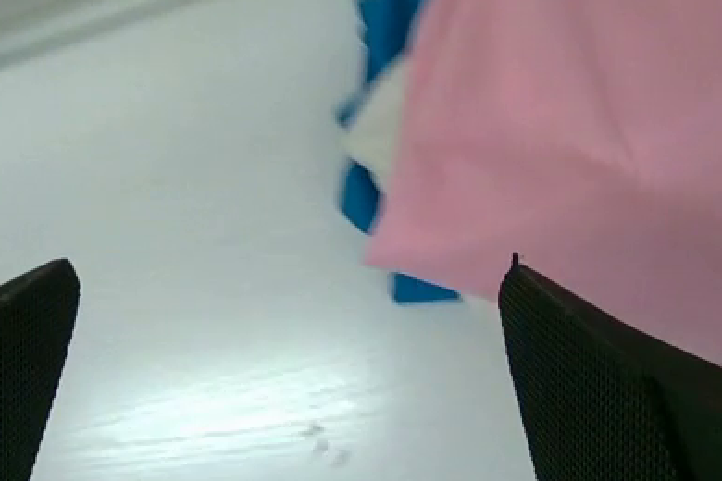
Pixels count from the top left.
1. Report the distance the pink fabric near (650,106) lies ahead of the fingertips along the gripper's heading.
A: 28.4 cm B: 15.0 cm C: 54.0 cm
B
2. Give the horizontal offset in the image from the fingertips to the pink fabric.
A: right by 15.2 cm B: left by 15.2 cm
A
